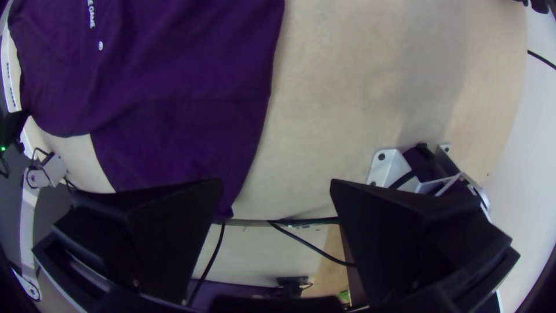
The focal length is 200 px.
true distance the spot at pixel x=135, y=65 to the spot at pixel x=370, y=154	0.24 metres.
distance the spot at pixel x=141, y=148 to the spot at pixel x=373, y=109	0.24 metres.
the spot at pixel x=373, y=109 or the spot at pixel x=219, y=18 nearer camera	The spot at pixel x=219, y=18.
